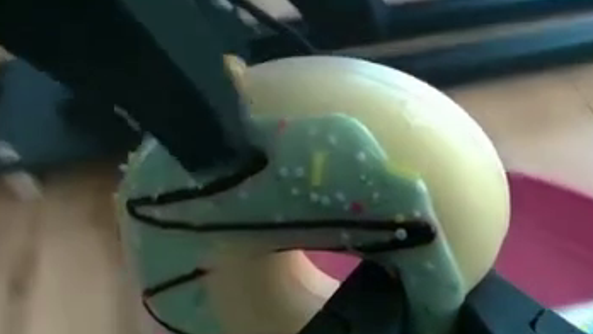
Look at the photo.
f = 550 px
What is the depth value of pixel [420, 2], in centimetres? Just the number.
37.4
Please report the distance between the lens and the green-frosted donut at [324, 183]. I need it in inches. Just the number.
3.3
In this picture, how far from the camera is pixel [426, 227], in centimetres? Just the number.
8.1
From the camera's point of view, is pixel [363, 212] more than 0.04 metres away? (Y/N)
Y
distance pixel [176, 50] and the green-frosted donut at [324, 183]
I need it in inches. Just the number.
1.1
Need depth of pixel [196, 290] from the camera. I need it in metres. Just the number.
0.102
